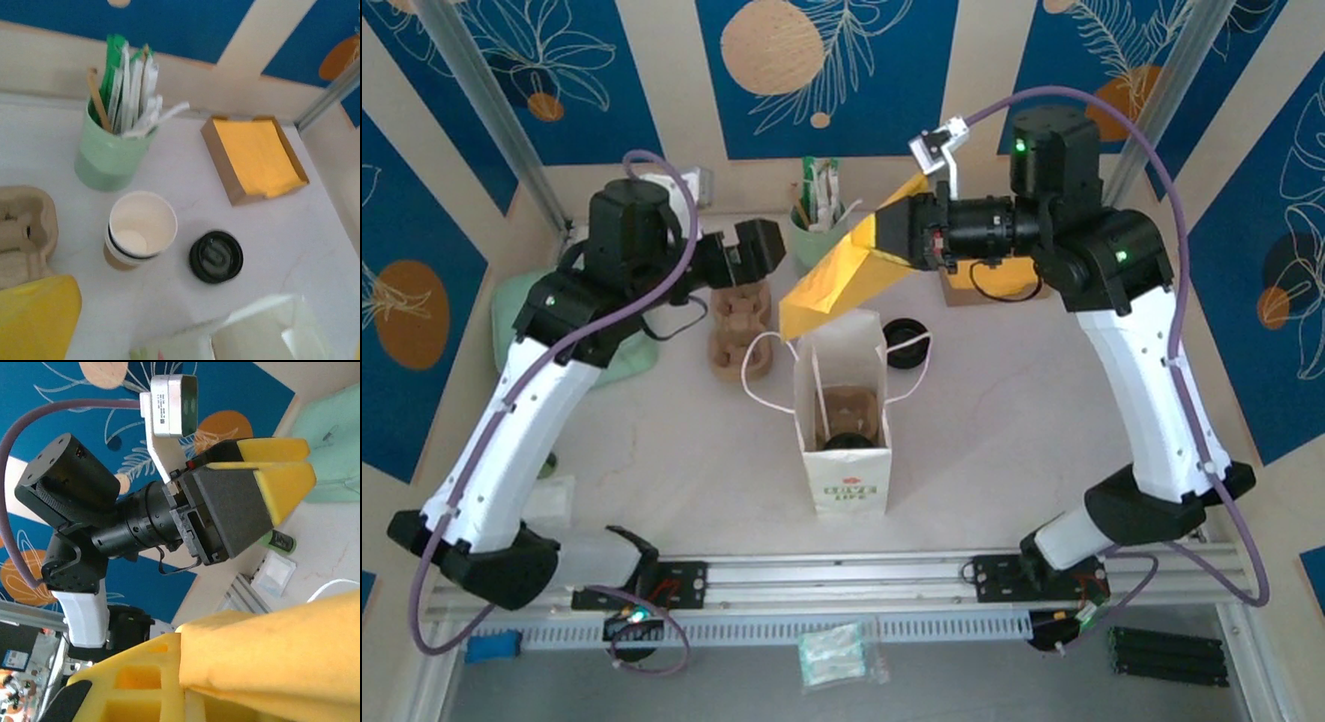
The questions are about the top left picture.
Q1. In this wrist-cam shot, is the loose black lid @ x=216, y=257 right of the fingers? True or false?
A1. False

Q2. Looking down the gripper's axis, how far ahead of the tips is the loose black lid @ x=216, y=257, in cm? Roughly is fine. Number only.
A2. 34

